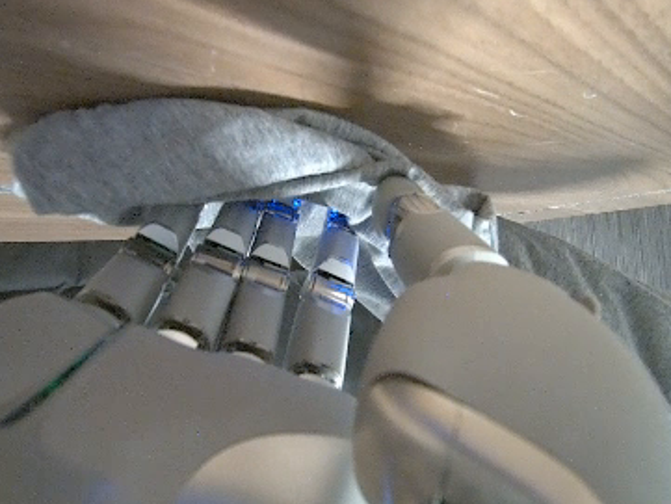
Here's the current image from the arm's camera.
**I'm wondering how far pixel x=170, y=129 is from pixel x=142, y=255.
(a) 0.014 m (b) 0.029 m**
b

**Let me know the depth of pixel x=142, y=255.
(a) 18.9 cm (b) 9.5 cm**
b

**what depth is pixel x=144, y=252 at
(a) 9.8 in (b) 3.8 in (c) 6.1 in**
b

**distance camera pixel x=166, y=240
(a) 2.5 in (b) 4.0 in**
b

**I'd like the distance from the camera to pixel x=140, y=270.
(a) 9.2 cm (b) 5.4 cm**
a

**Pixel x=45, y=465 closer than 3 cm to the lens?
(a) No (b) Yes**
a

